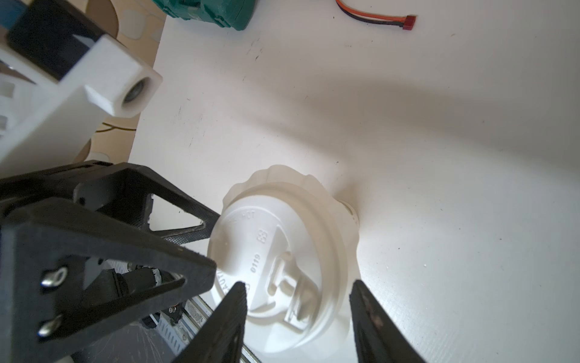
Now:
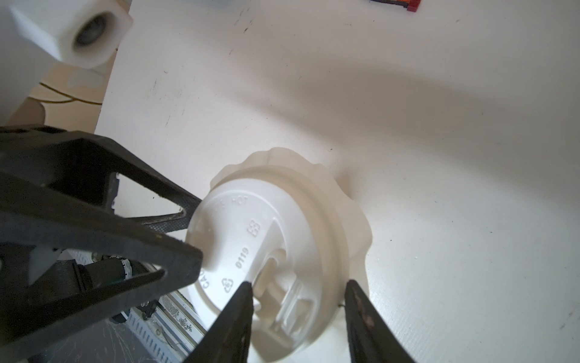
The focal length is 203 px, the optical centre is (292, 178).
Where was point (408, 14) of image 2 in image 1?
[405, 33]
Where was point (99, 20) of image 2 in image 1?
[140, 83]
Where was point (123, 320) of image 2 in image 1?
[154, 326]
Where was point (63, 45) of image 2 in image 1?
[116, 105]
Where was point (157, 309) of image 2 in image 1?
[183, 315]
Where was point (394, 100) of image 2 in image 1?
[395, 113]
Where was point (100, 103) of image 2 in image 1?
[134, 129]
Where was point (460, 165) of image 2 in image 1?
[464, 173]
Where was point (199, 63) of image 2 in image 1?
[217, 89]
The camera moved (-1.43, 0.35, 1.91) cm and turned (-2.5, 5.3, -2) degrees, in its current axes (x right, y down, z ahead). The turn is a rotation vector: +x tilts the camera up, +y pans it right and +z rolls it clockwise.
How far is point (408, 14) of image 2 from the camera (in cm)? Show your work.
Same point in image 1: (405, 33)
Lens distortion: small, but non-square pixels can throw off triangulation
Depth by eye ≈ 24.3 cm
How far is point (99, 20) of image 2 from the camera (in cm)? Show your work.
Same point in image 1: (140, 83)
Lens distortion: small, but non-square pixels can throw off triangulation
Depth by eye ≈ 9.1 cm
